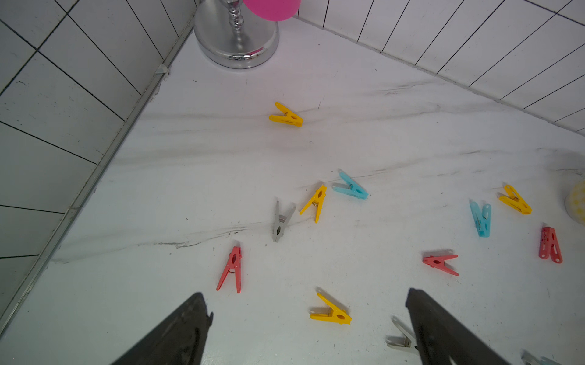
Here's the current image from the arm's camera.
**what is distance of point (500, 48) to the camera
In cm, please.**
~36.9 centimeters

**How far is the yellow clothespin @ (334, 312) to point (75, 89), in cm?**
~44.7 centimeters

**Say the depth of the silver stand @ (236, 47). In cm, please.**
~35.6 centimeters

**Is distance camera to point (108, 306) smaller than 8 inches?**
no

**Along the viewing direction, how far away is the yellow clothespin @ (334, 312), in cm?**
~27.9 centimeters

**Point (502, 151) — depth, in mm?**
~400 millimeters

